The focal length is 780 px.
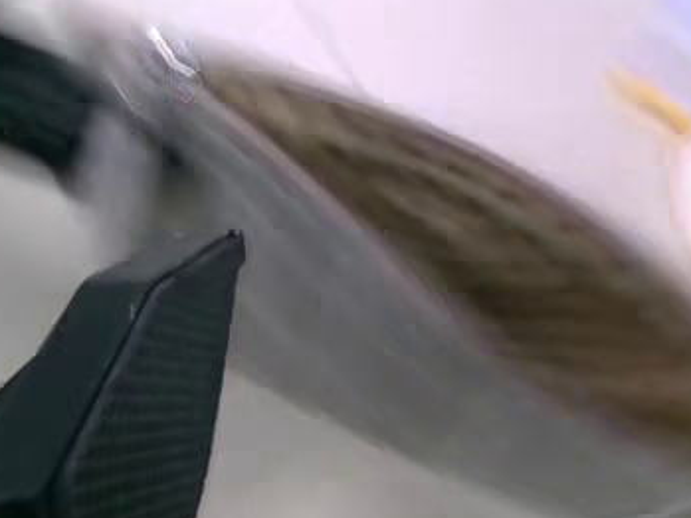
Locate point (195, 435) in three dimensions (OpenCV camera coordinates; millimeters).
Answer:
(-16, 19, 87)

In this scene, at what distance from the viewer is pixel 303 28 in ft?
1.414

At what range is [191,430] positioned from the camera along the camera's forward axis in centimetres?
8.6

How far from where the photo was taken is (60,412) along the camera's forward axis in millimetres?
66

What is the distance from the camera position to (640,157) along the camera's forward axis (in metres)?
0.466

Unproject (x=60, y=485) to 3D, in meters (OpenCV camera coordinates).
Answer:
(-0.021, 0.017, 0.061)

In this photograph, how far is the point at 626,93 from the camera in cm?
51.1

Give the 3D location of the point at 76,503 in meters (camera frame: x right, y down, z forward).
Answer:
(-0.020, 0.018, 0.063)

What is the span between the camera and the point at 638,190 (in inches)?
17.41

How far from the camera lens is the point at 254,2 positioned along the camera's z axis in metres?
0.430

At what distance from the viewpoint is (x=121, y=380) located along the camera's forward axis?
69 mm

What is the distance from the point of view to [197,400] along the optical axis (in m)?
0.088
